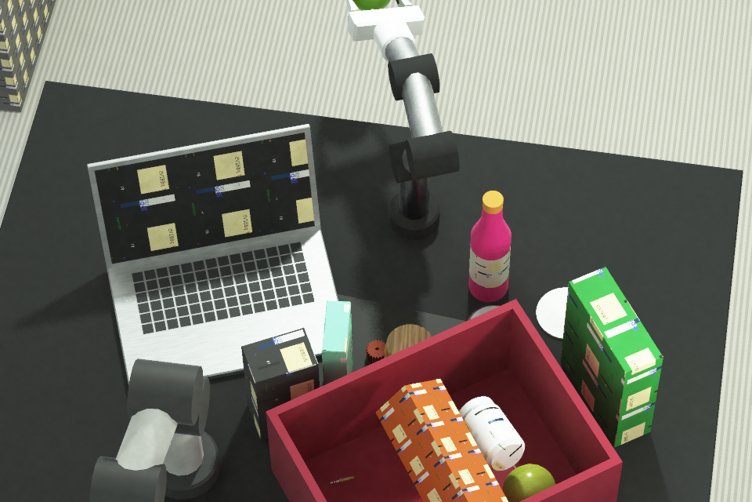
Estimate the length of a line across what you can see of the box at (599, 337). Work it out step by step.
Physical size: about 24.3 cm
Endpoints: (568, 286), (651, 422)
Apparent size = sqrt((651 - 568)^2 + (422 - 286)^2) = 159 px
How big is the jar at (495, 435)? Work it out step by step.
Physical size: about 10.9 cm
Endpoints: (475, 398), (512, 465)
Apparent size = sqrt((512 - 475)^2 + (465 - 398)^2) = 77 px
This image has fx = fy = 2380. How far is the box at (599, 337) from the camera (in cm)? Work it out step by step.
Distance from the camera = focal length * physical size / apparent size = 2380 * 24.3 / 159 = 363.7 cm
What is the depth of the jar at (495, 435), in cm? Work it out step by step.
Distance from the camera = focal length * physical size / apparent size = 2380 * 10.9 / 77 = 336.9 cm
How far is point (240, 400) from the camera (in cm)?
352.5
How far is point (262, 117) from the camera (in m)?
3.81
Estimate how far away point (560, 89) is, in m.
4.85
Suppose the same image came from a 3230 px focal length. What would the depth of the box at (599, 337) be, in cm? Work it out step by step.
Distance from the camera = focal length * physical size / apparent size = 3230 * 24.3 / 159 = 493.6 cm
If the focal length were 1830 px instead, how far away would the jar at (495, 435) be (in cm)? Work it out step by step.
Distance from the camera = focal length * physical size / apparent size = 1830 * 10.9 / 77 = 259.1 cm
